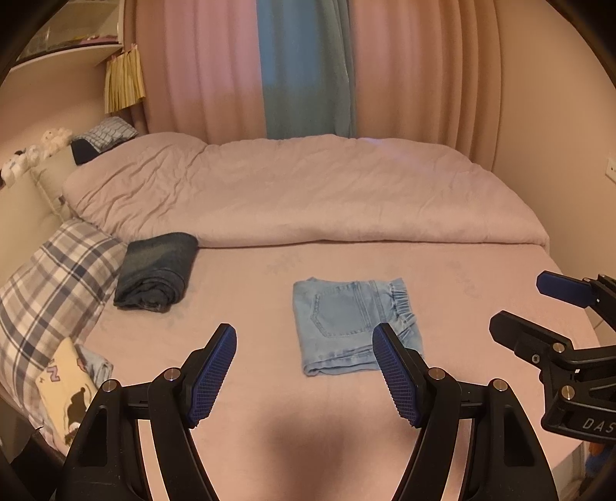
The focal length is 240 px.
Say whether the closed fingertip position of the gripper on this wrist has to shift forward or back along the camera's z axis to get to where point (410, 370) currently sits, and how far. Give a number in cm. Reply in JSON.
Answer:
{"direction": "back", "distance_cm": 5.7}

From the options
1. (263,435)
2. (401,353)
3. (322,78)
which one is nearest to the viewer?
(401,353)

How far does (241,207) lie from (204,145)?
25.21 inches

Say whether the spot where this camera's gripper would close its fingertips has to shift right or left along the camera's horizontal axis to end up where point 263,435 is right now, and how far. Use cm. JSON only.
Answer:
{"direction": "left", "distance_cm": 6.0}

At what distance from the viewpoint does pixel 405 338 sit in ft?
1.146

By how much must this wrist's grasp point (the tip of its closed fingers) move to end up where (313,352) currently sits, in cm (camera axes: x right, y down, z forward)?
(1.1, 11.0, 21.8)

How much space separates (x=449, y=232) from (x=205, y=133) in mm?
1197

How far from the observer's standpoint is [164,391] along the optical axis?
0.063m

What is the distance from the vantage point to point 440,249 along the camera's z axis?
0.510 m

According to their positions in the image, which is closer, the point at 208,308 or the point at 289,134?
the point at 208,308

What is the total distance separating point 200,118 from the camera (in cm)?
99.2

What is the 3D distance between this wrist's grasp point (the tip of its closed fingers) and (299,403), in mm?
242

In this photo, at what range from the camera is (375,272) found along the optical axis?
47.8 cm

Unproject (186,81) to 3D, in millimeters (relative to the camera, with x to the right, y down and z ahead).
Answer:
(-612, -905, 846)

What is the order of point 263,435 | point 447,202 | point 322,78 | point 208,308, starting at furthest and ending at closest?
point 322,78
point 447,202
point 208,308
point 263,435

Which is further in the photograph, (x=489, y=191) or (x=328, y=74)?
(x=328, y=74)

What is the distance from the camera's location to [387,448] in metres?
0.235

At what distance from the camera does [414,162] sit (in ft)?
2.518

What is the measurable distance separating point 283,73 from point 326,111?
0.290 m

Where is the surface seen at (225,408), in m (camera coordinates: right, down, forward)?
(-0.121, 0.223, 0.289)

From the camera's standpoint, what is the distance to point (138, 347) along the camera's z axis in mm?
353

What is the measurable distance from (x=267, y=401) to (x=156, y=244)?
0.419 meters

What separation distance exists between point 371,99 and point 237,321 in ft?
3.471

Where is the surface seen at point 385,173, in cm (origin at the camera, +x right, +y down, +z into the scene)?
(25.4, -27.6, 70.3)

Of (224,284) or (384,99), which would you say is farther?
(384,99)

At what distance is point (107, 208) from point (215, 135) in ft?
2.388

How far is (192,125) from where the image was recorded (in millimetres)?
1010
